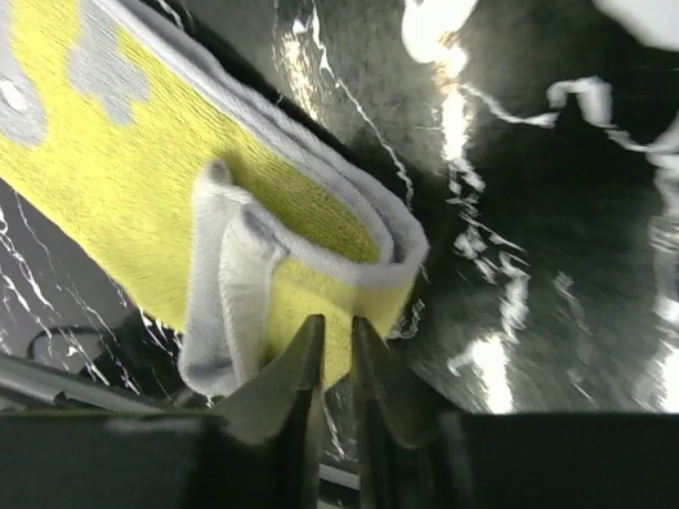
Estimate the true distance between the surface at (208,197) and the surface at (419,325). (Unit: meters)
about 0.083 meters
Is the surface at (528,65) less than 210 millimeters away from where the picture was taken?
yes
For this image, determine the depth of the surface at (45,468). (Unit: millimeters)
about 32 millimeters
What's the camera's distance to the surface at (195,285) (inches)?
about 7.4 inches
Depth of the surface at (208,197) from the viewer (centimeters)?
about 17.0 centimeters
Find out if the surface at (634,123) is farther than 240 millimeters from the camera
no
